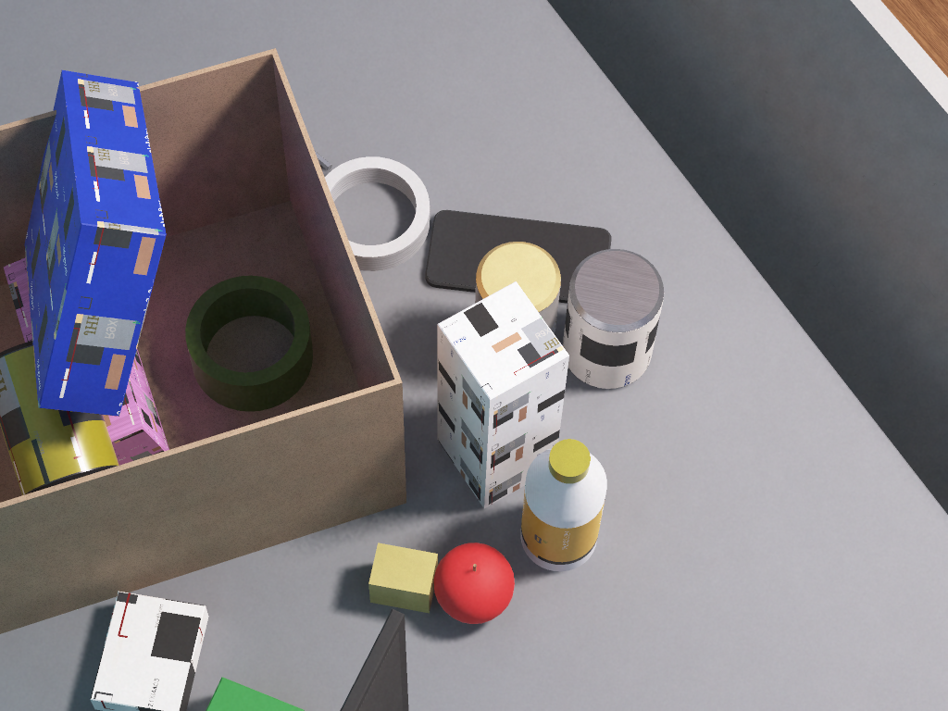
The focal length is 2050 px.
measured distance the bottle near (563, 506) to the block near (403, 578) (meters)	0.14
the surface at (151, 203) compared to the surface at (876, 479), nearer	surface at (151, 203)
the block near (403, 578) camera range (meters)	1.56
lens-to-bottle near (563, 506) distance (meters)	1.51
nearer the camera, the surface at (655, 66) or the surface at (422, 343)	surface at (422, 343)
